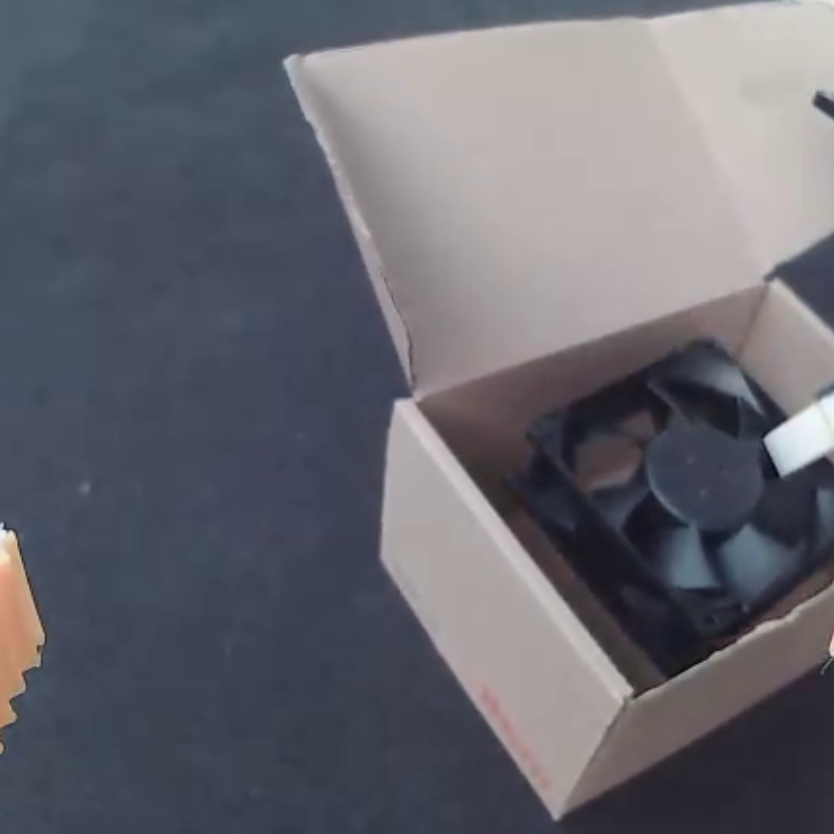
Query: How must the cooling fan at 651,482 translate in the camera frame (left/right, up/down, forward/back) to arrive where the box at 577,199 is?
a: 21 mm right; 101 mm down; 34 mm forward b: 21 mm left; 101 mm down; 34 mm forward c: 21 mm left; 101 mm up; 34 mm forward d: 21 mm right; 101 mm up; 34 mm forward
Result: c
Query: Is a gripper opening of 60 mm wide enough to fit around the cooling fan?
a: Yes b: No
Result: b
